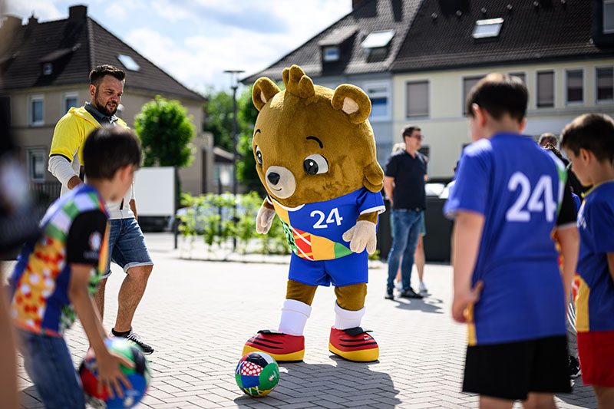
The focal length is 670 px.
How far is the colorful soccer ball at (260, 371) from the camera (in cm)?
451.2
